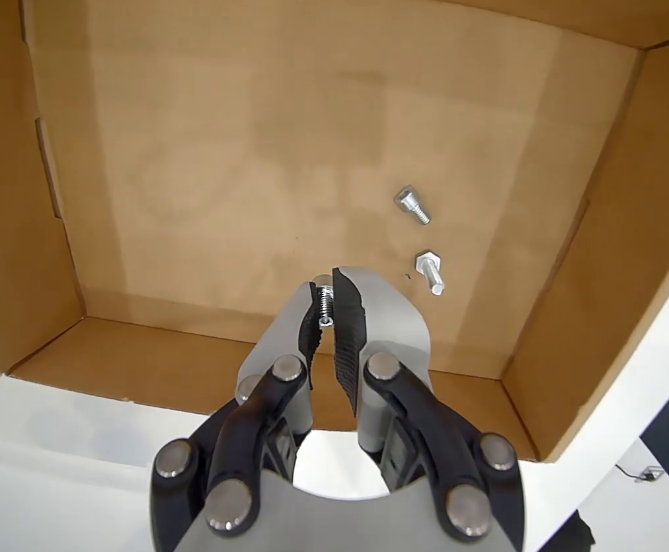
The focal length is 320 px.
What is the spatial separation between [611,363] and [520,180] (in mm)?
99

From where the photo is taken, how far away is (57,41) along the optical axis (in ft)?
0.52

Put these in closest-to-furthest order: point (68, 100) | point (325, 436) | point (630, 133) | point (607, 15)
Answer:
point (607, 15) → point (630, 133) → point (68, 100) → point (325, 436)

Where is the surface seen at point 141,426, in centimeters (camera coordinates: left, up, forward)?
(17.2, -13.2, 27.8)

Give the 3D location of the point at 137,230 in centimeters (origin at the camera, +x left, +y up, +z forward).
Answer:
(12.0, 2.7, 19.7)

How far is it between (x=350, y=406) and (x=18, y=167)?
0.728ft

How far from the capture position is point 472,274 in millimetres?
185

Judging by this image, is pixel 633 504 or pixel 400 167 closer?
pixel 400 167

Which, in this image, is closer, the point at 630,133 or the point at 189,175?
the point at 630,133

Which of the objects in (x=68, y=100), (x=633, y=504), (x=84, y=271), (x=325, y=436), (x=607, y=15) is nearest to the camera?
(x=607, y=15)

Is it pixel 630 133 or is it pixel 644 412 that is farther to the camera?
pixel 644 412

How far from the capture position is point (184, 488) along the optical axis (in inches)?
2.49

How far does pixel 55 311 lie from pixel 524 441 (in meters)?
0.30

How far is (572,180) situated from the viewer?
0.16 metres

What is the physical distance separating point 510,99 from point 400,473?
166mm

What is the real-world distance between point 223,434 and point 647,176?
18.6cm

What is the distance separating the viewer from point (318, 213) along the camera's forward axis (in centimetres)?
18.1

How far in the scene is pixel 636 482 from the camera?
1.21 meters

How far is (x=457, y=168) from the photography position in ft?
0.53

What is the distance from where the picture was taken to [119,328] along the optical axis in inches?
8.68

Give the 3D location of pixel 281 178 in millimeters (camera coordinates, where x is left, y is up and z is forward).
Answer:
(30, 52, 176)

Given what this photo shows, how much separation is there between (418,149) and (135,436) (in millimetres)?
330

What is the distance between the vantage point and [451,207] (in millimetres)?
171
